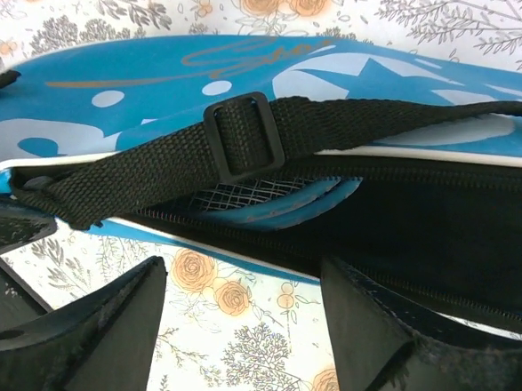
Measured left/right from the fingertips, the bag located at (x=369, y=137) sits 0.039 meters to the right.
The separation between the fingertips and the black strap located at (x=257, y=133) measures 0.056 meters.
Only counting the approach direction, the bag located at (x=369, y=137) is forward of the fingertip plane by 0.011 meters.
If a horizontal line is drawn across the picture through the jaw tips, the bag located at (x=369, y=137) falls above it.
